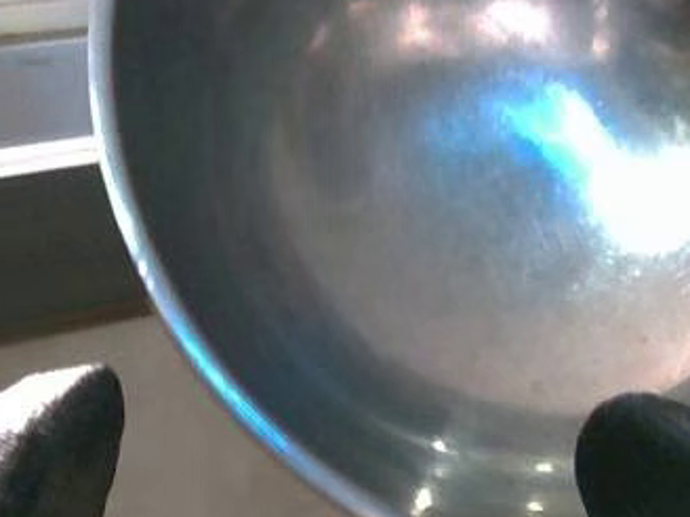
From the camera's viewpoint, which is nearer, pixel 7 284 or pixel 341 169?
pixel 341 169

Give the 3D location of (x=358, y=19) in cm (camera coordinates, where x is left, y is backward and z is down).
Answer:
(-0.2, -15.3, -4.1)

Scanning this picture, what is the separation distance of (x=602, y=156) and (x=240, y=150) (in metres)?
0.067

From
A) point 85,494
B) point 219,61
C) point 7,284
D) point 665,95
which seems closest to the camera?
point 85,494

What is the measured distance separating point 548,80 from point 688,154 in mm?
29

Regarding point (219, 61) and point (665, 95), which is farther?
point (665, 95)

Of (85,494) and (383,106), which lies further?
(383,106)

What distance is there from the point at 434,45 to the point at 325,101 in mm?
23

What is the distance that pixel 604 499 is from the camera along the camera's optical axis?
9.9cm

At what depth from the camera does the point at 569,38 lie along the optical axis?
0.525 feet

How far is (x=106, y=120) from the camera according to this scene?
0.375 feet

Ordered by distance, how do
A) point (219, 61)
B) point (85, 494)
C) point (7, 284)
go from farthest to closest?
point (7, 284) > point (219, 61) > point (85, 494)

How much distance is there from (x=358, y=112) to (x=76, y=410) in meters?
0.086

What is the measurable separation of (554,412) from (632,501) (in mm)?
59

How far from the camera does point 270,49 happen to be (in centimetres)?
14.6

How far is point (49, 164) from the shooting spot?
1.406ft

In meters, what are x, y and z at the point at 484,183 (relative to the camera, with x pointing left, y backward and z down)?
(-0.025, -0.159, -0.013)

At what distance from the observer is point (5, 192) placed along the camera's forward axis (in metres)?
0.423

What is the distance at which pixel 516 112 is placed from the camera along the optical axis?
6.26 inches

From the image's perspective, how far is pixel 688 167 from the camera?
16.1cm

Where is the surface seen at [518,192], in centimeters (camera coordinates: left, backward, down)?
(-3.1, -15.9, -1.2)

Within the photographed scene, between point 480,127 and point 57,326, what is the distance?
367mm

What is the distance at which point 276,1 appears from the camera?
0.146m
